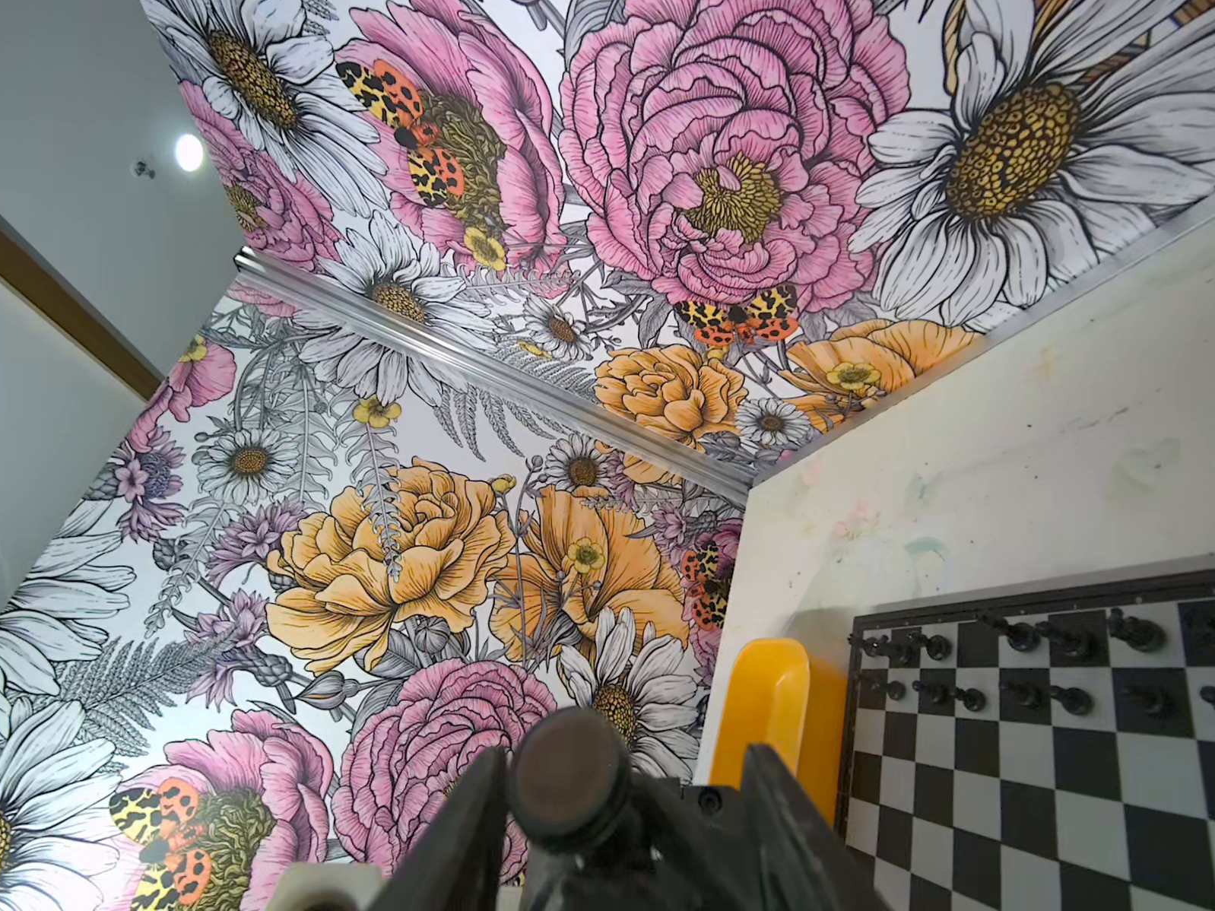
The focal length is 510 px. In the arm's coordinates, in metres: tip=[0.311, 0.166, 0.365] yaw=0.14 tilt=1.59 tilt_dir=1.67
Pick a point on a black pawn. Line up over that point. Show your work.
Black pawn: at (1075, 699)
Going straight down, the gripper lands: right of the picture
Gap right in the picture ≈ -0.028 m
Gap up in the picture ≈ 0.175 m
Picture right, in the arm's axes = (cos(yaw), sin(yaw)) = (cos(0.14), sin(0.14)) = (0.990, 0.140)
Picture up, in the arm's axes = (-sin(yaw), cos(yaw)) = (-0.140, 0.990)
Move = gap right · picture right + gap up · picture up = -0.028 · (0.990, 0.140) + 0.175 · (-0.140, 0.990) = (-0.052, 0.169) m
New position = tip + move = (0.311, 0.166) + (-0.052, 0.169) = (0.259, 0.335) m
Length of the move = √((-0.052)² + 0.169²) = 0.177 m
Already lined up (within 0.02 m)? 0.177 ≥ 0.02, so no
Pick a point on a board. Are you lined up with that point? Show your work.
Board: at (1146, 804)
Going straight down, the gripper lands: right of the picture
Gap right in the picture ≈ -0.042 m
Gap up in the picture ≈ 0.119 m
Picture right, in the arm's axes = (cos(yaw), sin(yaw)) = (cos(0.14), sin(0.14)) = (0.990, 0.140)
Picture up, in the arm's axes = (-sin(yaw), cos(yaw)) = (-0.140, 0.990)
Move = gap right · picture right + gap up · picture up = -0.042 · (0.990, 0.140) + 0.119 · (-0.140, 0.990) = (-0.058, 0.112) m
New position = tip + move = (0.311, 0.166) + (-0.058, 0.112) = (0.253, 0.278) m
Length of the move = √((-0.058)² + 0.112²) = 0.126 m
Lined up (within 0.02 m)? 0.126 ≥ 0.02, so no
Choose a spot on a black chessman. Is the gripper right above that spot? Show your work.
Black chessman: at (1141, 633)
Going straight down, the gripper lands: right of the picture
Gap right in the picture ≈ 0.026 m (as if seen from straight overhead; perspective puts the point's pixel left of the landing spot)
Gap up in the picture ≈ 0.172 m
Picture right, in the arm's axes = (cos(yaw), sin(yaw)) = (cos(0.14), sin(0.14)) = (0.990, 0.140)
Picture up, in the arm's axes = (-sin(yaw), cos(yaw)) = (-0.140, 0.990)
Move = gap right · picture right + gap up · picture up = 0.026 · (0.990, 0.140) + 0.172 · (-0.140, 0.990) = (0.002, 0.174) m
New position = tip + move = (0.311, 0.166) + (0.002, 0.174) = (0.313, 0.340) m
Length of the move = √(0.002² + 0.174²) = 0.174 m
Lined up (within 0.02 m)? 0.174 ≥ 0.02, so no
